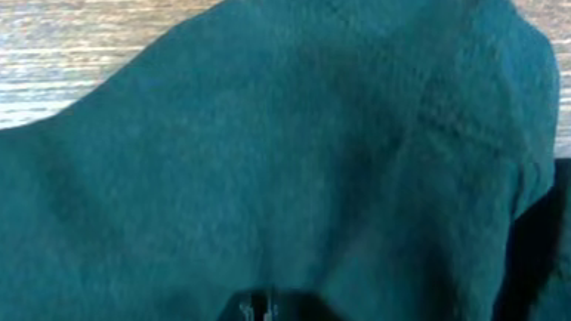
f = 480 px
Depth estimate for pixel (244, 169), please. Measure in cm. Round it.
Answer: The depth is 11 centimetres.
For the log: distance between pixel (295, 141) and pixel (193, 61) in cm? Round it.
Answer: About 3 centimetres apart.
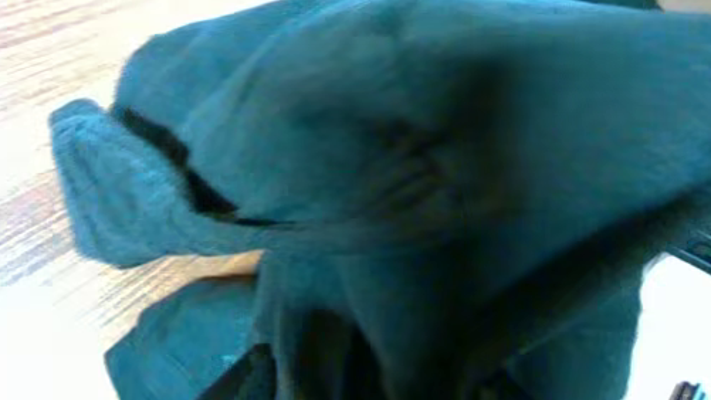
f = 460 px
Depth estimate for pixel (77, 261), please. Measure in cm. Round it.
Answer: The depth is 30 centimetres.
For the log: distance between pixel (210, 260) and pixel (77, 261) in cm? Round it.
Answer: About 8 centimetres apart.
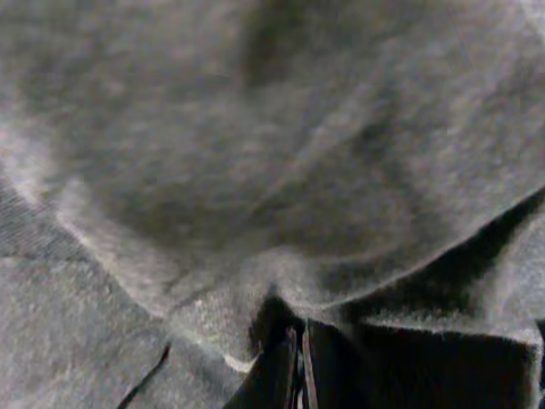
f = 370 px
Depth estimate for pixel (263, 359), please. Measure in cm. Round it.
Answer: The depth is 7 centimetres.
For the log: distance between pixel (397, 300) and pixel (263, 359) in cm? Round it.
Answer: About 4 centimetres apart.
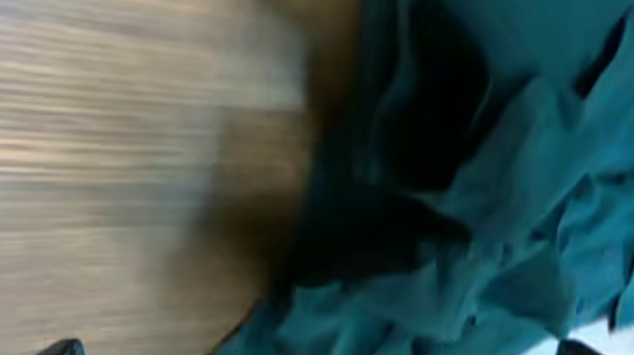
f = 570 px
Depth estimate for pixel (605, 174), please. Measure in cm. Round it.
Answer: The depth is 29 centimetres.
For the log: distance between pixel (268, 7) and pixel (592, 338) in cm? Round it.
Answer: About 34 centimetres apart.
